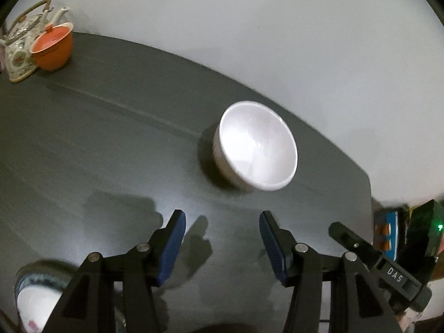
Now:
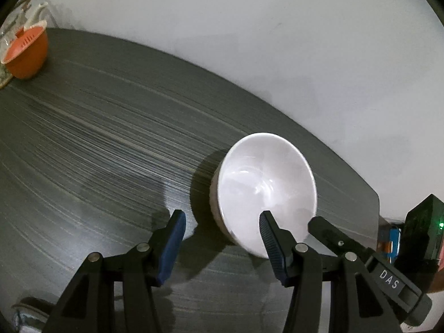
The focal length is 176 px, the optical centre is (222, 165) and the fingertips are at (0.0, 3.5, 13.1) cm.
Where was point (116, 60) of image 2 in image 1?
[127, 57]
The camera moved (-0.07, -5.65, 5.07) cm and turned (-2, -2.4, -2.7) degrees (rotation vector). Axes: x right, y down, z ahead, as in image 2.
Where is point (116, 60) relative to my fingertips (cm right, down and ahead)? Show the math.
Match in image 1: (127, 57)
Lens distortion: noticeable, but triangulation still works here
With the camera's turn undone = (127, 57) rotated by (2, 2.4, 2.7) degrees = (140, 47)
Shift in x = 140 − 116 = 24 px
Pixels from centre = 140 − 222 = -82 px
Depth = (focal length × move right − pixels from centre × move ahead) ÷ shift = (176 × (-0.07) − (-82) × 5.07) ÷ 24 = (-12.32 − (-415.74)) ÷ 24 = 403.42 ÷ 24 = 16.8 cm
Right of the camera ≈ -13.9 cm
Down from the camera ≈ -13.8 cm
From the fingertips = (right, down, depth) − fingertips = (-13.9, -13.8, 16.8) − (0.0, 3.5, 13.1) = (-13.9, -17.3, 3.7) cm
If I closed now, would that point be between the fingertips? no
